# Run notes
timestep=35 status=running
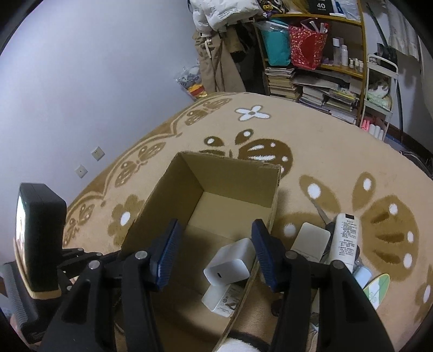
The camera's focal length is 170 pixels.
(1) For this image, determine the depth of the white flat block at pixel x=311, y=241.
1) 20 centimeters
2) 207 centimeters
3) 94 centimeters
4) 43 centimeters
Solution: 1
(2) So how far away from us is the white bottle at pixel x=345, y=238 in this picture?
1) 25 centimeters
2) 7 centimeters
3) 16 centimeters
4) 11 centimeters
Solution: 3
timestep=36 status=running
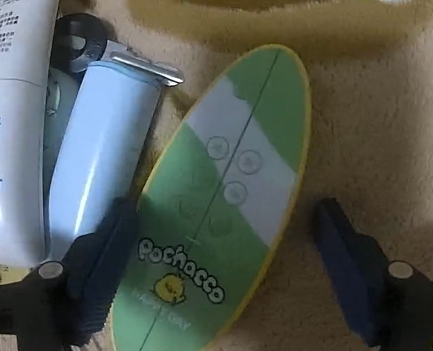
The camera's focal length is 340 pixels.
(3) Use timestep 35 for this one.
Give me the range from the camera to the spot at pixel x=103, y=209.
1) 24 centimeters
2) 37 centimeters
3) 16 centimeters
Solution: 2
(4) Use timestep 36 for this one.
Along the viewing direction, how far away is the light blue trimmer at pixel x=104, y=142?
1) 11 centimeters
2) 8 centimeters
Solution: 1
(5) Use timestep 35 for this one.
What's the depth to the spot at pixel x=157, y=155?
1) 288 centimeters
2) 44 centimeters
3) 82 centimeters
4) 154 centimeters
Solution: 2
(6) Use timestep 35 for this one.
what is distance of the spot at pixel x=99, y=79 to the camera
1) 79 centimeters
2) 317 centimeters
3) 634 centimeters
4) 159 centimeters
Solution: 1
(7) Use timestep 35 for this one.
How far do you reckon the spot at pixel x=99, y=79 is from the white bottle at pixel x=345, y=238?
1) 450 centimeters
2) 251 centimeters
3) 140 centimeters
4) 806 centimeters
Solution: 3
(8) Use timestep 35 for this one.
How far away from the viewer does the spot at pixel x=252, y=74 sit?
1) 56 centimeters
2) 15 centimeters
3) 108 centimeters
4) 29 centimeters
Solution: 3
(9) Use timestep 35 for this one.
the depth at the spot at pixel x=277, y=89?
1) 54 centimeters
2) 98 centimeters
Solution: 2
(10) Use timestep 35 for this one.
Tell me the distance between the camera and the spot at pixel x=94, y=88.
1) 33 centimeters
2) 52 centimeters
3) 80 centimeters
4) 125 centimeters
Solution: 3
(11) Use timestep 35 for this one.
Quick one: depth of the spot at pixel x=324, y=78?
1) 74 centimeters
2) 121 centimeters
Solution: 1
